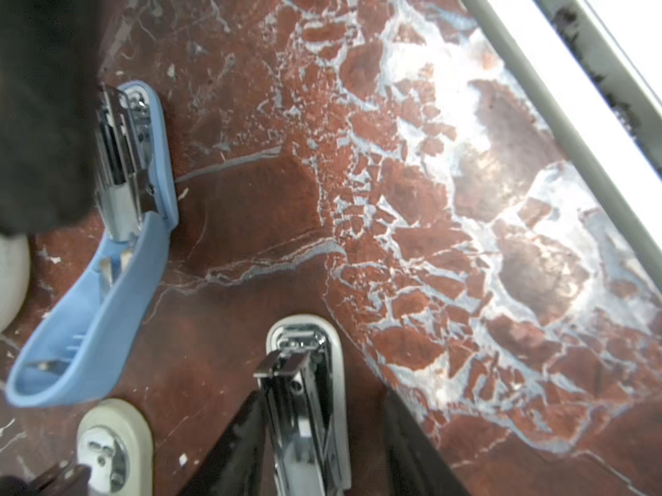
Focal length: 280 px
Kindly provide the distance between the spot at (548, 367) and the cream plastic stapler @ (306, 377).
7.4 centimeters.

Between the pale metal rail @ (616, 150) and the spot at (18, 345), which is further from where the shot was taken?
The spot at (18, 345).

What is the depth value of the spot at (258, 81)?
10.5 centimeters.

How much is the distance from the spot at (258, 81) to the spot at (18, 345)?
18.0 centimeters.

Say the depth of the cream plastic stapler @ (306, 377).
8.5 centimeters.

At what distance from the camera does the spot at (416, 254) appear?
9.5 centimeters.

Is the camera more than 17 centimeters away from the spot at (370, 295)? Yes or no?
No.

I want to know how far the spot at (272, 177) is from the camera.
10.5 centimeters.

